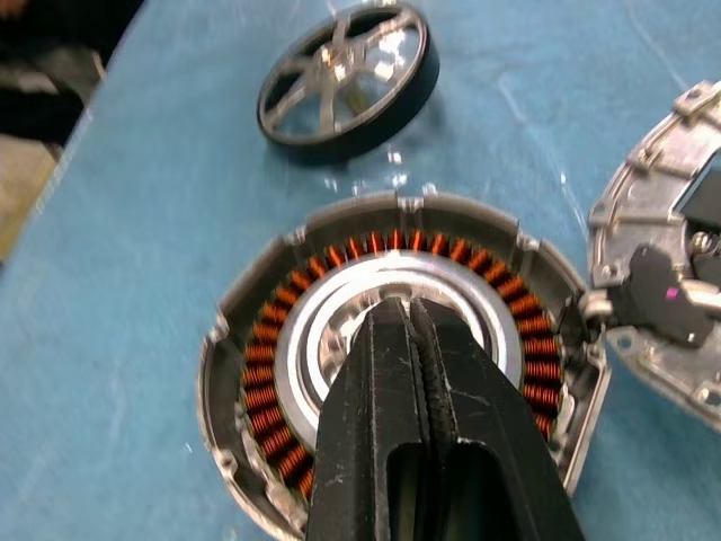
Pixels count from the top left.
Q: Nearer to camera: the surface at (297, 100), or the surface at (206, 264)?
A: The surface at (206, 264).
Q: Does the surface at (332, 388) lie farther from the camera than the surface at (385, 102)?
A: No.
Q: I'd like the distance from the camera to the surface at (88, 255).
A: 18.1 centimetres.
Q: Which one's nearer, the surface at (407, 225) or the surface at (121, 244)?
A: The surface at (407, 225).
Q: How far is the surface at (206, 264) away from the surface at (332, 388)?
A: 11.1 centimetres.
